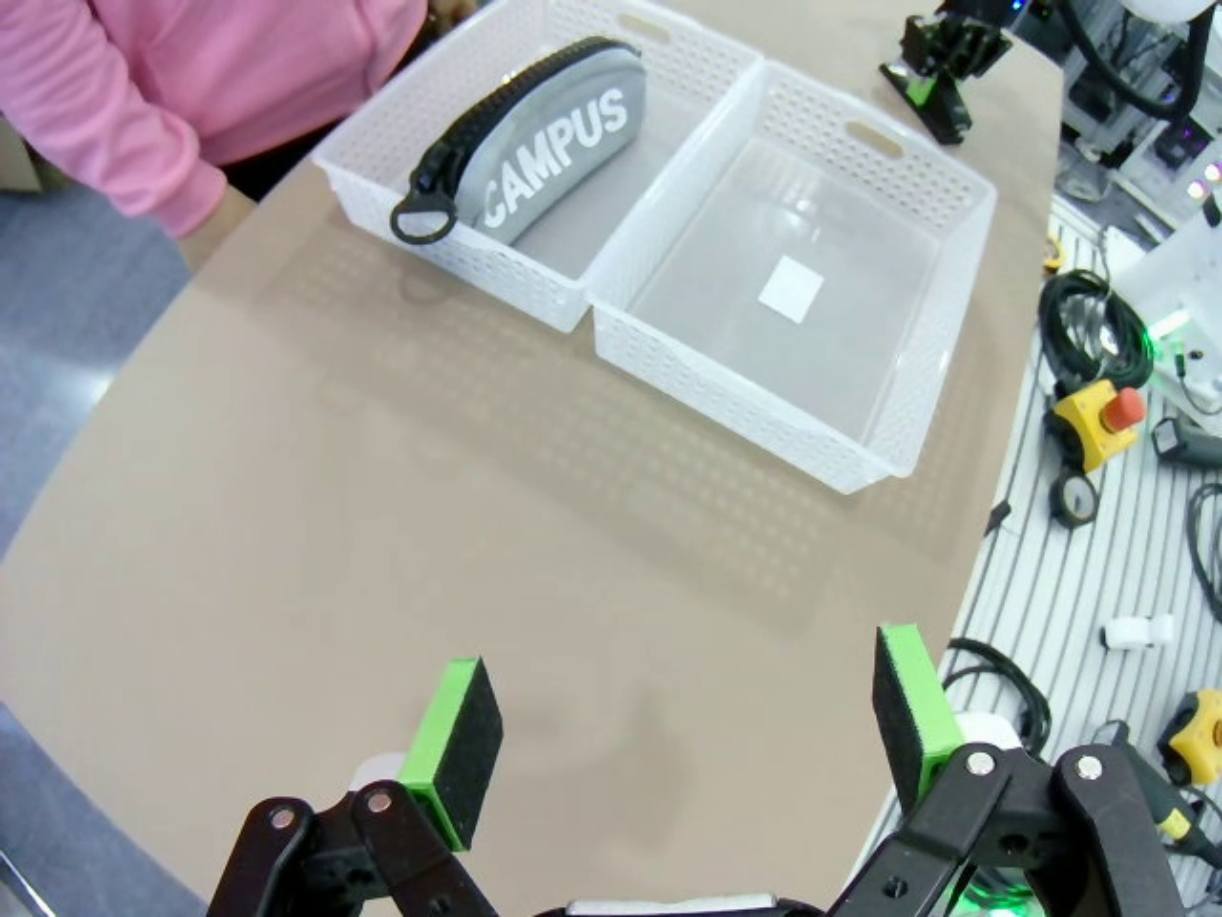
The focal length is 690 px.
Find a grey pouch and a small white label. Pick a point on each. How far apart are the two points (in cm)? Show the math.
Grey pouch: at (531, 138), depth ≈ 43.9 cm
Small white label: at (791, 291), depth ≈ 48.8 cm
Offset in the image plane ≈ 21.1 cm
Depth offset = 48.8 - 43.9 = 4.9 cm
Total distance = √(offset in the image plane² + depth offset²) = √(21.1² + 4.9²) = 21.7 cm
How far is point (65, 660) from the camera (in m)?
0.345
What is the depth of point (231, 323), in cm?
43.6
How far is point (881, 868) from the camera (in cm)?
7.5
